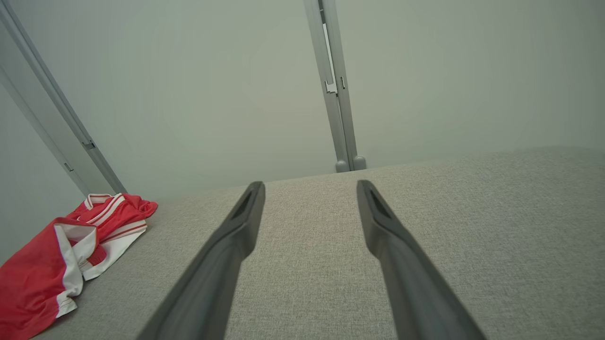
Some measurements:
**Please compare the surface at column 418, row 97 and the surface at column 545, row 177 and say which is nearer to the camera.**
the surface at column 545, row 177

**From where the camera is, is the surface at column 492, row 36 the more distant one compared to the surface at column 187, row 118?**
no

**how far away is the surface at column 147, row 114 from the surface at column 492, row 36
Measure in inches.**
39.1 inches

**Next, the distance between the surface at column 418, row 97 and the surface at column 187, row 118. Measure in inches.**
27.6 inches

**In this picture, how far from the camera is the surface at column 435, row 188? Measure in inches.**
13.5 inches

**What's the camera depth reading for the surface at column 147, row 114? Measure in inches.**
30.4 inches

